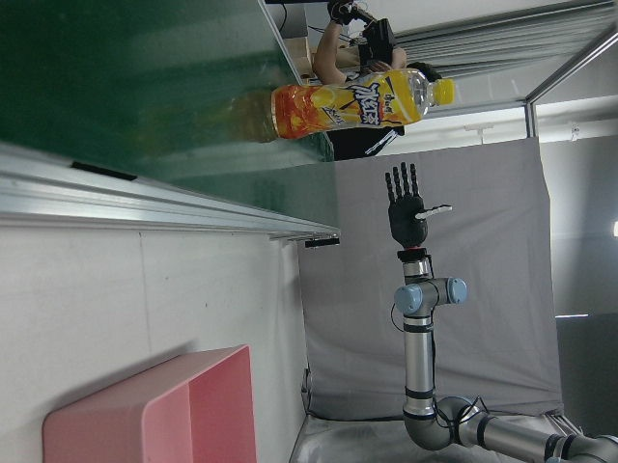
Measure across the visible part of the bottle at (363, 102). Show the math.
Physical size ≈ 5.4 cm
Opposite edges: (360, 79), (367, 126)
Size in the image = sqrt((367 - 360)^2 + (126 - 79)^2) = 48 px
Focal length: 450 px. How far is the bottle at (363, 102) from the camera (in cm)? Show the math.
Distance from the camera = focal length * physical size / size in the image = 450 * 5.4 / 48 = 50.6 cm
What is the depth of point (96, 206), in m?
0.183
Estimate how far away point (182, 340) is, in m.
0.695
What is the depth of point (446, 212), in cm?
167.3
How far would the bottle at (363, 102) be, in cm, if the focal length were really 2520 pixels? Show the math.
Distance from the camera = focal length * physical size / size in the image = 2520 * 5.4 / 48 = 283.5 cm
